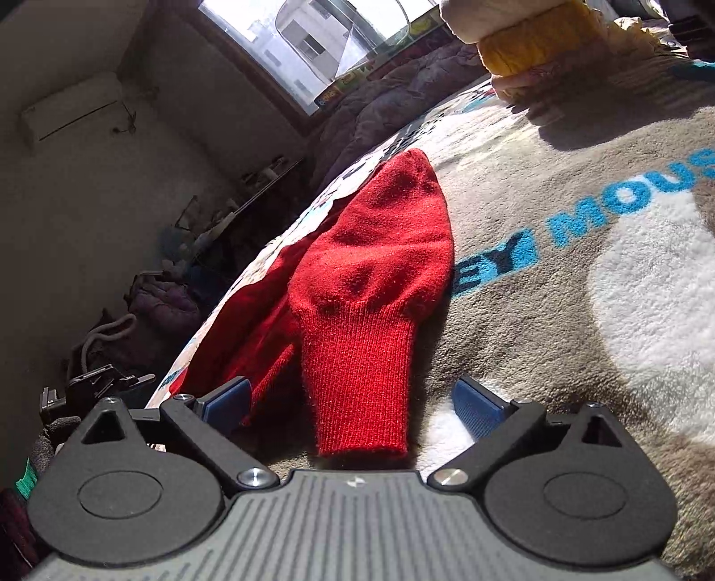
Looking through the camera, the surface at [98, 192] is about 153 cm away.
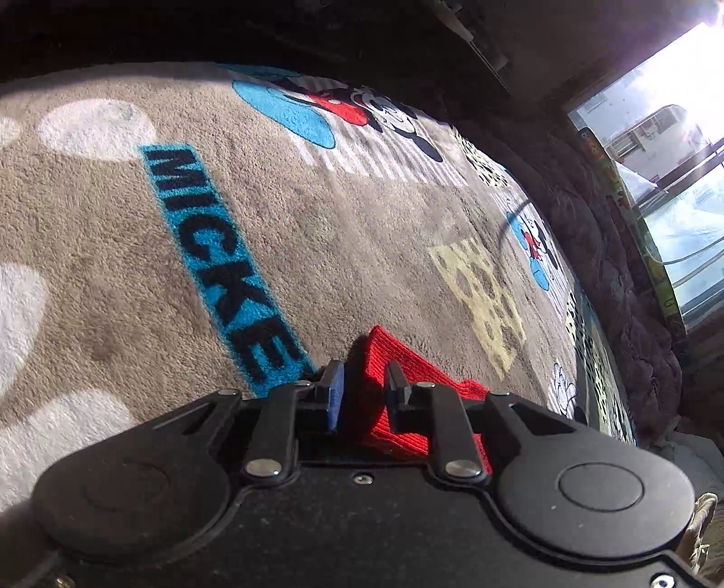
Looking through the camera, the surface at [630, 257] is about 125 cm away.
